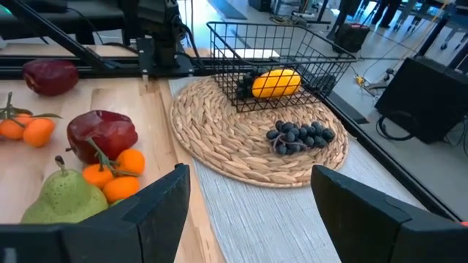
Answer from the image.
Relative to the jaws, the side-to-side position of the pear located at (70, 201) is 16.8 centimetres left.
Relative to the jaws, the side-to-side position of the dark red fruit located at (106, 126) is 18.6 centimetres left.
